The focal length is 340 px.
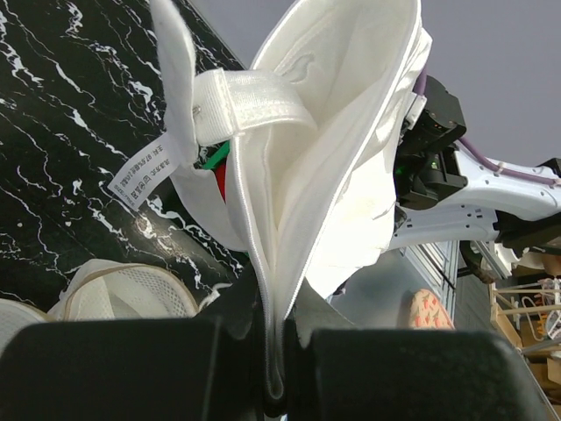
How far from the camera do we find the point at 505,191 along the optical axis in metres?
0.407

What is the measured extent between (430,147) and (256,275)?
0.294 m

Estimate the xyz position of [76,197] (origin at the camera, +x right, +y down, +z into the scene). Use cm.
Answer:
(-26.8, -2.1, 44.3)

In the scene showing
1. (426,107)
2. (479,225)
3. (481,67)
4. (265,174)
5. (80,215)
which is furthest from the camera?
(481,67)

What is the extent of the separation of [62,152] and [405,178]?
1.426 feet

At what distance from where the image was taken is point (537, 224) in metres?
0.464

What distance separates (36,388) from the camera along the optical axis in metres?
0.032

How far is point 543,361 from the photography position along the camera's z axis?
126.52 inches

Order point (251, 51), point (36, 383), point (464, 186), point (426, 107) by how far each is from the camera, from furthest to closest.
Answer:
point (251, 51)
point (464, 186)
point (426, 107)
point (36, 383)

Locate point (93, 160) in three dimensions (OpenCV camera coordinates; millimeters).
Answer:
(-263, -75, 473)

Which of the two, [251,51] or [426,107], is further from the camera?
[251,51]

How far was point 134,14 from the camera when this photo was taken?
603 mm

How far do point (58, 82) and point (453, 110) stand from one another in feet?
1.662

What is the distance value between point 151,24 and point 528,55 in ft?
2.227

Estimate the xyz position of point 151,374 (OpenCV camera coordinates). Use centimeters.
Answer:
(-1.2, 1.5, 3.2)

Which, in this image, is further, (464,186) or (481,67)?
(481,67)

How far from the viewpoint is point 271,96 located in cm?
10.3

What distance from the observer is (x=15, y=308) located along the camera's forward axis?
345 millimetres

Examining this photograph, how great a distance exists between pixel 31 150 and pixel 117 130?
0.117 meters

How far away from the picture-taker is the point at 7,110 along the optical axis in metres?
0.423

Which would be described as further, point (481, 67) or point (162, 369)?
point (481, 67)

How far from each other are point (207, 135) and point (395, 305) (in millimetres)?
846

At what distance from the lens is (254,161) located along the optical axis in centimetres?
10.1
